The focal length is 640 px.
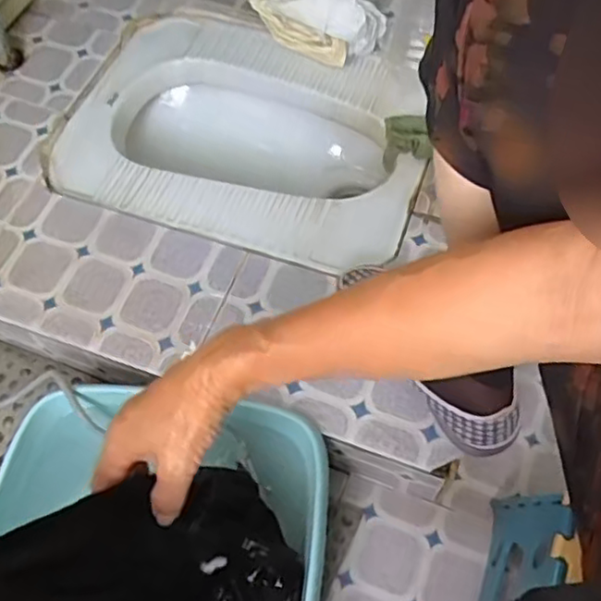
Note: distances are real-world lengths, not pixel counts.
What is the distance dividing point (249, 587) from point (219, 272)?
1.124 ft

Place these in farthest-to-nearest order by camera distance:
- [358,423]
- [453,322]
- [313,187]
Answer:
[313,187] > [358,423] > [453,322]

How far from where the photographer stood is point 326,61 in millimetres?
910

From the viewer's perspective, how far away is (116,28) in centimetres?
98.9

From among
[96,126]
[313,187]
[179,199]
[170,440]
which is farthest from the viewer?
[313,187]

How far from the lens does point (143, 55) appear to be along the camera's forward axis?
0.94 metres

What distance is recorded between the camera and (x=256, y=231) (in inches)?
31.19

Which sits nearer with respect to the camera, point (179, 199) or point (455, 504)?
point (455, 504)

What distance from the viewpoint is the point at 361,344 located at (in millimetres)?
385

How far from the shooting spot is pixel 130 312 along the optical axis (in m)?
0.74

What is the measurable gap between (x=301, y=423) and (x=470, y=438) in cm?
16.5

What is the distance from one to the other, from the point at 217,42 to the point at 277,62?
3.90 inches

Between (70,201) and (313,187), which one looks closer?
(70,201)

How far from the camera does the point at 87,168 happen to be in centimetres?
85.8

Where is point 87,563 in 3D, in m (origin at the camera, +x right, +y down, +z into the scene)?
(-0.132, 0.163, 0.402)

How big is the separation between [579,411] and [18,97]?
2.767 feet

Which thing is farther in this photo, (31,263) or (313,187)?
(313,187)

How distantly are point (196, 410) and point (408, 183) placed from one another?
486mm

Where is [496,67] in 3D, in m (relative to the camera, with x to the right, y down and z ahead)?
(0.110, -0.131, 0.359)

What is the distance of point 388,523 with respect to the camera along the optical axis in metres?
0.72

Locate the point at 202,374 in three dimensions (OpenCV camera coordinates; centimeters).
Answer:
(-6.1, 4.6, 40.1)

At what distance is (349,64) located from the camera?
3.043 ft

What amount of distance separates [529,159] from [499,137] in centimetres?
2.2
